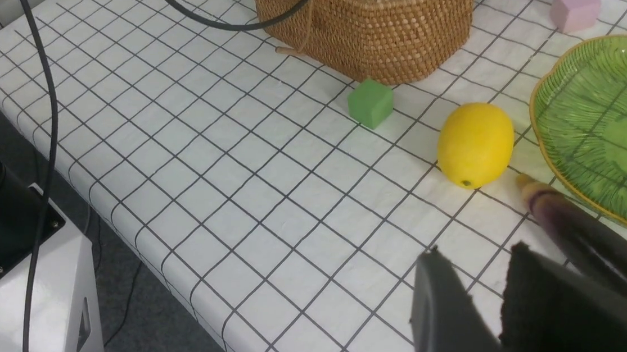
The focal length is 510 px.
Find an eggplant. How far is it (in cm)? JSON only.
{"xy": [571, 226], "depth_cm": 42.2}
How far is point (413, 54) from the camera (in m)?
0.555
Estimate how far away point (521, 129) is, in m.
0.527
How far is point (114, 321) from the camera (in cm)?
135.9
